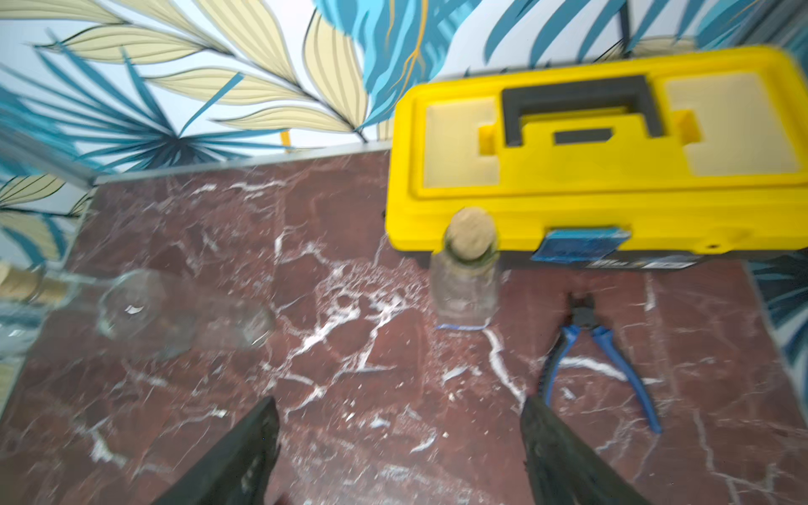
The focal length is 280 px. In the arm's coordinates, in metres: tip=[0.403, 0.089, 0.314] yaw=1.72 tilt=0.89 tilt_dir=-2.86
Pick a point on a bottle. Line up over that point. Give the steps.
Bottle: at (464, 269)
Spot straight below the gripper: (436, 391)
Error right in the image ≈ 0.028 m
Error up in the image ≈ 0.060 m
Image right, in the arm's axes = (cos(yaw), sin(yaw)) = (cos(1.72), sin(1.72)) = (-0.149, 0.989)
Image up, in the arm's axes = (-sin(yaw), cos(yaw)) = (-0.989, -0.149)
Move = error right × image right + error up × image up = 0.028 × (-0.149, 0.989) + 0.060 × (-0.989, -0.149) = (-0.064, 0.019) m
New position = tip + move = (0.403, 0.089) + (-0.064, 0.019) = (0.339, 0.108) m
Distance to move = √((-0.064)² + 0.019²) = 0.067 m
Lined up before the move (within 0.02 m)? 0.067 ≥ 0.02, so no
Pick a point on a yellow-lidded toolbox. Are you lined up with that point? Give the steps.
Yellow-lidded toolbox: at (638, 163)
Spot straight below the gripper: (436, 391)
Error right in the image ≈ 0.181 m
Error up in the image ≈ 0.164 m
Image right, in the arm's axes = (cos(yaw), sin(yaw)) = (cos(1.72), sin(1.72)) = (-0.149, 0.989)
Image up, in the arm's axes = (-sin(yaw), cos(yaw)) = (-0.989, -0.149)
Move = error right × image right + error up × image up = 0.181 × (-0.149, 0.989) + 0.164 × (-0.989, -0.149) = (-0.189, 0.155) m
New position = tip + move = (0.403, 0.089) + (-0.189, 0.155) = (0.214, 0.244) m
Distance to move = √((-0.189)² + 0.155²) = 0.244 m
Lined up (within 0.02 m)? 0.244 ≥ 0.02, so no
